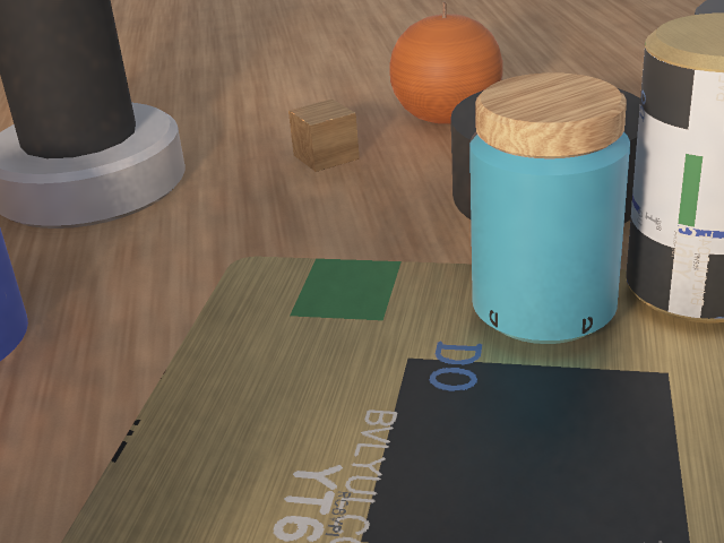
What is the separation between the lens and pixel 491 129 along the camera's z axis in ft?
1.244

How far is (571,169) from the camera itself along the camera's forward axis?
37.1 cm

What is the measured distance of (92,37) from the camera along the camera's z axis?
20.89 inches

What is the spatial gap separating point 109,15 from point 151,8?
0.445 m

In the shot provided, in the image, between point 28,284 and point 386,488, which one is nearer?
point 386,488

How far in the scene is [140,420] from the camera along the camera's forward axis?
394mm

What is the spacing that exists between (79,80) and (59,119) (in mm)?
26

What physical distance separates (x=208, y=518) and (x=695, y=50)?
0.257m

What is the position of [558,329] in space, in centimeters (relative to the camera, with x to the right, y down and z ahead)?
(8.4, 2.5, 40.8)

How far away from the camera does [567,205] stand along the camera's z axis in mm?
378

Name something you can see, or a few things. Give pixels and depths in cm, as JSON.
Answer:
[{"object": "block", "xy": [324, 135], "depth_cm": 58.5}, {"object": "jar", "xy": [548, 205], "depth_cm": 37.8}, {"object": "can", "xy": [716, 162], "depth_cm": 38.2}]

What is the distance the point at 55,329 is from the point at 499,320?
0.700 feet

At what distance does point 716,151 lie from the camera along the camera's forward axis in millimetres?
379

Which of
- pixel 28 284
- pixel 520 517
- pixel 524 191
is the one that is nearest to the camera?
pixel 520 517

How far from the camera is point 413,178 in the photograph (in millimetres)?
576

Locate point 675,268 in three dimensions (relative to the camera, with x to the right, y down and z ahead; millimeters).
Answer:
(136, -1, 413)

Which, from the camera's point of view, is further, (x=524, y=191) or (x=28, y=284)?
(x=28, y=284)

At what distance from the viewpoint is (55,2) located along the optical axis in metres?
0.510
